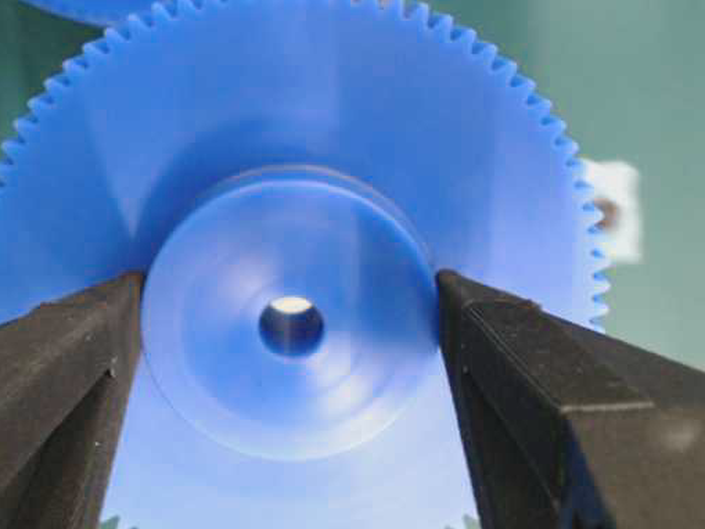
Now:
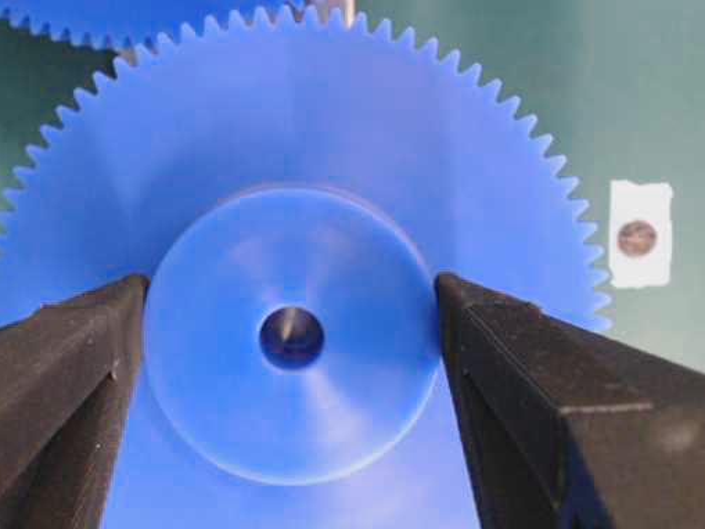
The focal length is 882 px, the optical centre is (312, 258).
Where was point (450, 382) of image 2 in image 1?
on the gripper
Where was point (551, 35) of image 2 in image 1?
[521, 37]
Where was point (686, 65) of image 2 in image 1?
[642, 61]
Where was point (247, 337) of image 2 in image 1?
moved
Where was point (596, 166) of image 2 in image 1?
hidden
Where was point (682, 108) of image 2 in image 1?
[640, 99]
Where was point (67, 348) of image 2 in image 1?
on the gripper
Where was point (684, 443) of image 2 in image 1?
on the gripper
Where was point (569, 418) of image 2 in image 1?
on the gripper
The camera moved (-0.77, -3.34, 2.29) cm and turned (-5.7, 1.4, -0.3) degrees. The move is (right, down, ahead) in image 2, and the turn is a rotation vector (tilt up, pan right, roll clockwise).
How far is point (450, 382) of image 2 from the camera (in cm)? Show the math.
In image 1: it moves with the camera, so can't triangulate
Depth by eye ~ 15.2 cm
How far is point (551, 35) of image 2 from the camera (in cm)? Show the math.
In image 1: (521, 37)
Lens distortion: small
With the camera's turn undone = (521, 37) rotated by (5.7, -1.4, 0.3) degrees = (506, -56)
Shift in y = -56 - 35 = -91 px
Pixels from centre = -56 - 258 = -314 px
Depth = (focal length * move down - pixels from centre * move ahead) / shift = (882 * (-3.34) - (-314) * 2.29) / (-91) = (-2945.88 - (-719.06)) / (-91) = -2226.82 / (-91) = 24.5 cm
